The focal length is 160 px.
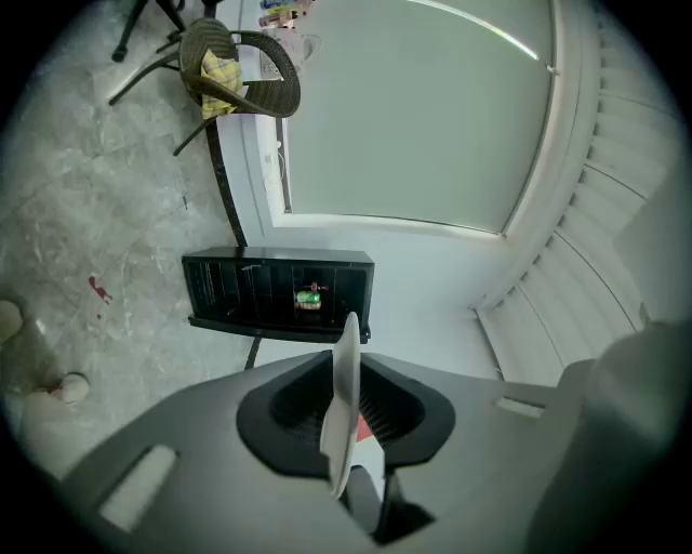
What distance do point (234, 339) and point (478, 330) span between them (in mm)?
2803

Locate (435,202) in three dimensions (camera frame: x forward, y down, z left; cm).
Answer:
(118.5, -59.2, -73.0)

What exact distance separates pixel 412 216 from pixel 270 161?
1.169 meters

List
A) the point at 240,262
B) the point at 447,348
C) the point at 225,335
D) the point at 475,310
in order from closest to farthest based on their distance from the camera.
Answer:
the point at 240,262 → the point at 225,335 → the point at 447,348 → the point at 475,310

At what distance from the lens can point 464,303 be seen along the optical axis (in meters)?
1.869

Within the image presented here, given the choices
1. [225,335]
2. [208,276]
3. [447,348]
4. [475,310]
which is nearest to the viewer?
[208,276]

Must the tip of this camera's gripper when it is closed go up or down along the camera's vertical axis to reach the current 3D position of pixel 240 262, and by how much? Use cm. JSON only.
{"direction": "up", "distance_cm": 11.1}

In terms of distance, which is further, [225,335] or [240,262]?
[225,335]

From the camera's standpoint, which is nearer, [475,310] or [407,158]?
[407,158]

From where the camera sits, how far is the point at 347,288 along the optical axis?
39.35 inches

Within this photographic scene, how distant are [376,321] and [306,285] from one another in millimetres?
1164

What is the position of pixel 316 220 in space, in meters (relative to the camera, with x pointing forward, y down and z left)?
(1.221, -0.424, 0.234)

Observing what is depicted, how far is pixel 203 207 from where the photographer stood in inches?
32.04

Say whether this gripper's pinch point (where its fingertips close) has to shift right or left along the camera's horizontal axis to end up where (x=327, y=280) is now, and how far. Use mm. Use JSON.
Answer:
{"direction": "left", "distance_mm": 120}

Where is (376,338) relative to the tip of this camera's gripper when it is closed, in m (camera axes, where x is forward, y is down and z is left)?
(1.565, 0.630, -0.319)

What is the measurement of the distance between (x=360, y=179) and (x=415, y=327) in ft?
5.390

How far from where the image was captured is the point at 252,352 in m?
1.492

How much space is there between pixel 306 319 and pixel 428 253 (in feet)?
3.636

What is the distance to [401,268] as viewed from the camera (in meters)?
1.432

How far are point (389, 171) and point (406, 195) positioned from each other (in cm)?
22.9

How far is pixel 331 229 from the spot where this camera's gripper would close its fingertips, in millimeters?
1119

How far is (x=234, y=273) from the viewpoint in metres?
0.912

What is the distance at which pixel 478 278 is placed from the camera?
1532mm

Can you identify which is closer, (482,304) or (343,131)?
(343,131)

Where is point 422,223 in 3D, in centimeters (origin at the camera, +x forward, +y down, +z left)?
(131.8, -44.9, -66.2)

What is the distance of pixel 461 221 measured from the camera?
1.280 m

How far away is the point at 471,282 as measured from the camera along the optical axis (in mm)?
1582
